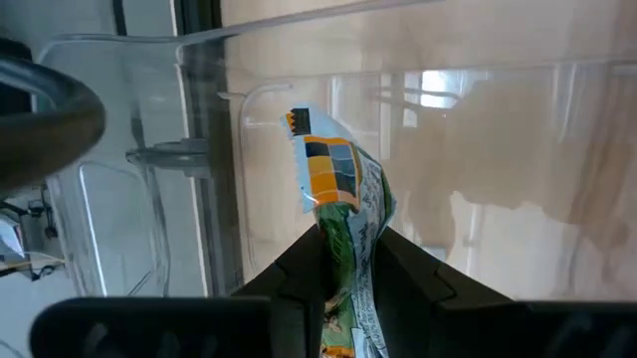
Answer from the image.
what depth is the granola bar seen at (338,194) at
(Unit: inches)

3.3 in

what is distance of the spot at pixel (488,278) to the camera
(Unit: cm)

16.2 cm

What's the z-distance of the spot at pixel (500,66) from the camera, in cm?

14.1 cm

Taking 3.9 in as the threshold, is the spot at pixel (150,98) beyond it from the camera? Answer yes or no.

yes

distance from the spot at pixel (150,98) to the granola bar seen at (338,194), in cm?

21.1 cm

